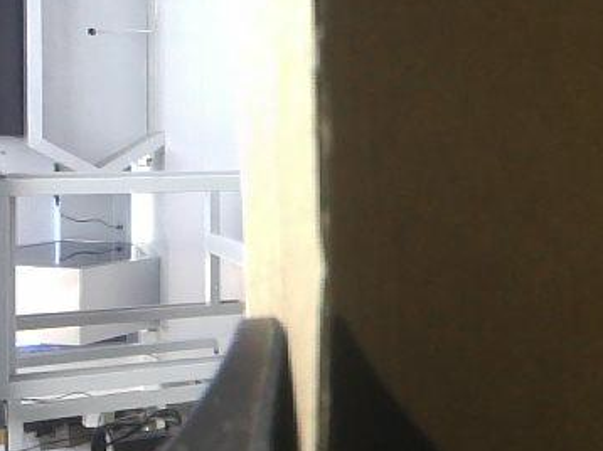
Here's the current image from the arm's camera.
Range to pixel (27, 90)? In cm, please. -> 331.6
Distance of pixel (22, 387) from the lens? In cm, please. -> 292.9
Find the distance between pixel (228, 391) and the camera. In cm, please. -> 9.5
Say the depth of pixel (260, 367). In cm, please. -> 10.0
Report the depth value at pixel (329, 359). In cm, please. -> 9.9
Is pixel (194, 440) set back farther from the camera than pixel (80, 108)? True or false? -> false
